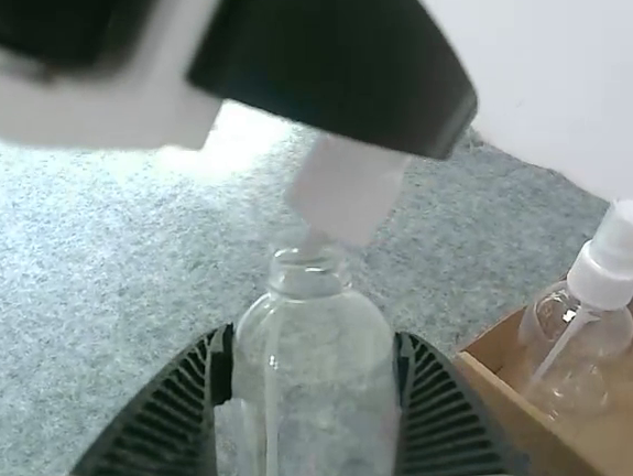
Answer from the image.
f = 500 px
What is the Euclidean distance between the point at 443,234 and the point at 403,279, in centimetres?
6.0
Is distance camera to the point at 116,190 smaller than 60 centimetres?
Yes.
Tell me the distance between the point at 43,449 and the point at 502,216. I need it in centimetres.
33.0
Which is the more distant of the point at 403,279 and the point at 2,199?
point at 2,199
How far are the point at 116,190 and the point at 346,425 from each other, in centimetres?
33.5
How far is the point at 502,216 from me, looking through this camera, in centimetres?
38.2
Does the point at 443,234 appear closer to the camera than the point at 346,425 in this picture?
No.
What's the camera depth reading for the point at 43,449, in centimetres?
24.1
